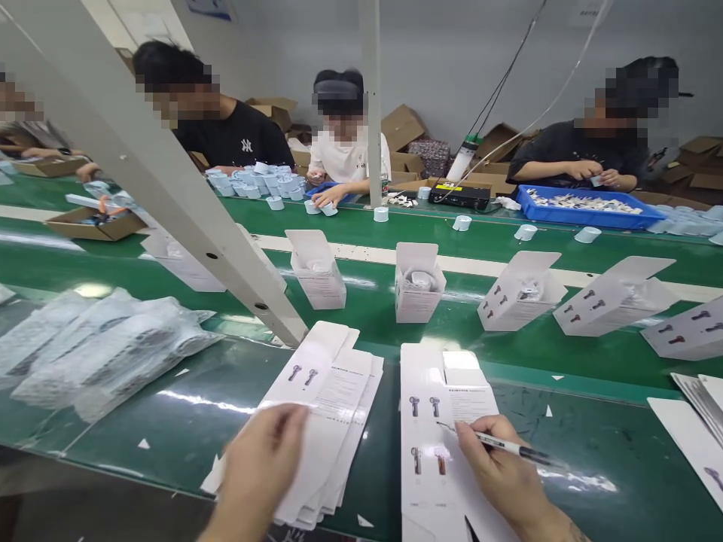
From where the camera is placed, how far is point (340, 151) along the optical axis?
113.4cm

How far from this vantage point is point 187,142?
4.497ft

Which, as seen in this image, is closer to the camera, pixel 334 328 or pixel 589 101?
pixel 334 328

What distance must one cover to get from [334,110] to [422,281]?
0.933 meters

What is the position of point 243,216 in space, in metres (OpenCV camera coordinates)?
(-0.627, -0.386, 1.375)

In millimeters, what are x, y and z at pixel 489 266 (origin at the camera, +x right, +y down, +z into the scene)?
(372, -18, 653)

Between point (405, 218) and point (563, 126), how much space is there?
871mm

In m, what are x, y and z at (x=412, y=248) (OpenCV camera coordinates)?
(0.086, -0.049, 0.388)

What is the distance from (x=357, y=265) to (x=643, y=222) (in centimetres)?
103.3

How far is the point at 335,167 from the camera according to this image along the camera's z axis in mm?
1202

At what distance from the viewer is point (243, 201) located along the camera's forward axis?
132.8cm

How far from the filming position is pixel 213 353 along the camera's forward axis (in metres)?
0.515

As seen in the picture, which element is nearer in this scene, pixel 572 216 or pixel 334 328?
pixel 334 328

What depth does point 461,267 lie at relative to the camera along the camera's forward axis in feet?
2.175

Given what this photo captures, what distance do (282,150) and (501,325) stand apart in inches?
58.04

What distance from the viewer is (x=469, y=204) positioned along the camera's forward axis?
36.23 inches

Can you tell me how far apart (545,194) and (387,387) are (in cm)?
120.1

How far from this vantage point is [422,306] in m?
0.448

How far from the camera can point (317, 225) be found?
100.5 cm

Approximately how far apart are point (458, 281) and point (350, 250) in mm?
1284
